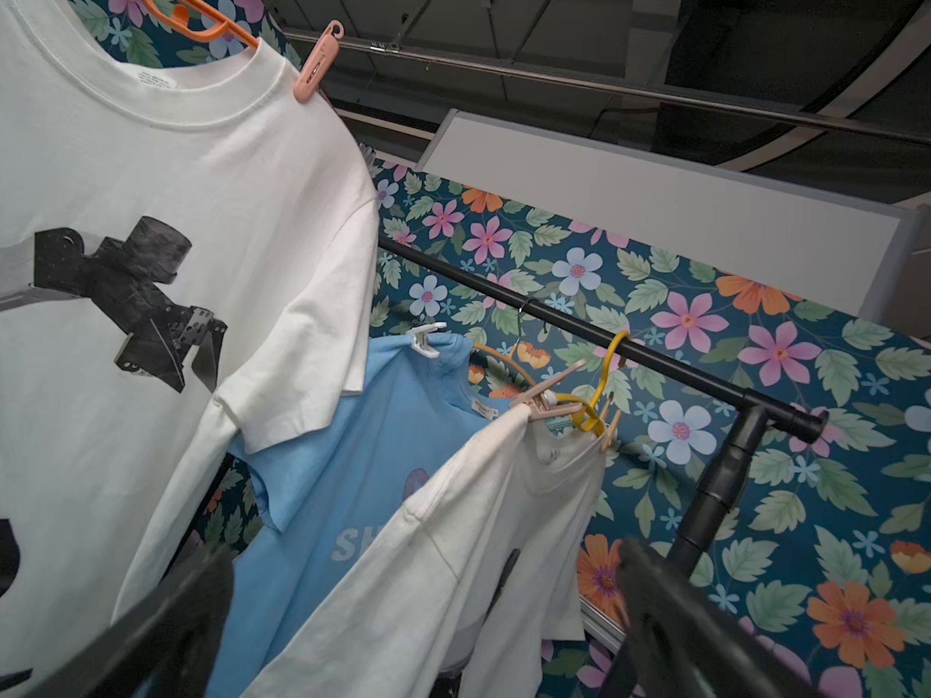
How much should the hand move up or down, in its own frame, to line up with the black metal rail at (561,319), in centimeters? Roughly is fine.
down: 9 cm

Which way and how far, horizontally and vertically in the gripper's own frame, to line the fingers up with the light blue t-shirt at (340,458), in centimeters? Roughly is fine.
left: 7 cm, down: 18 cm

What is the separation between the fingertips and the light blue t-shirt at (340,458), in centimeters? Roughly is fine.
30 cm

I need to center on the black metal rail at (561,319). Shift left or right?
right

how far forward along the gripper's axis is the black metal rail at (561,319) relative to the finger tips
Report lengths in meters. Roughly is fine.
0.35 m

